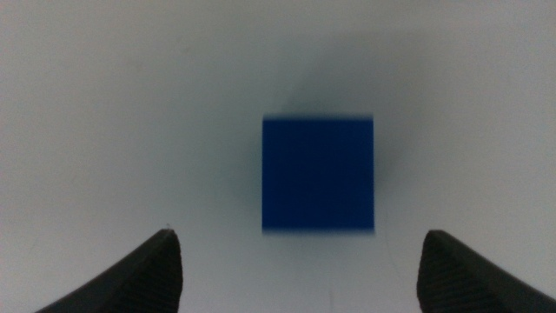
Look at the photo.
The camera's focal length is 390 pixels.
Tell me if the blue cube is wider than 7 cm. nope
